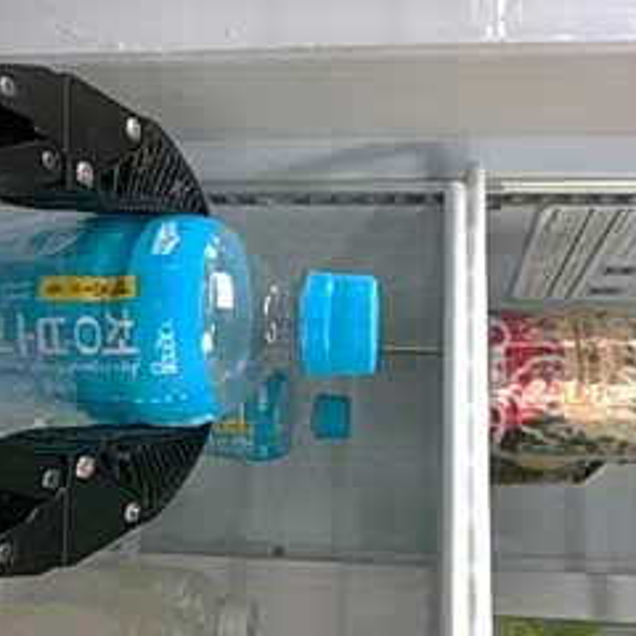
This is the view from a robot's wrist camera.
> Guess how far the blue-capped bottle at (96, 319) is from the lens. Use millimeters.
around 150 mm
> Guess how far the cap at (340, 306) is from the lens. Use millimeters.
around 174 mm
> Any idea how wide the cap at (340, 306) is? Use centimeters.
around 2.3 cm
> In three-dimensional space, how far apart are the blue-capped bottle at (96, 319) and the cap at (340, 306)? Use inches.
around 2.6 in
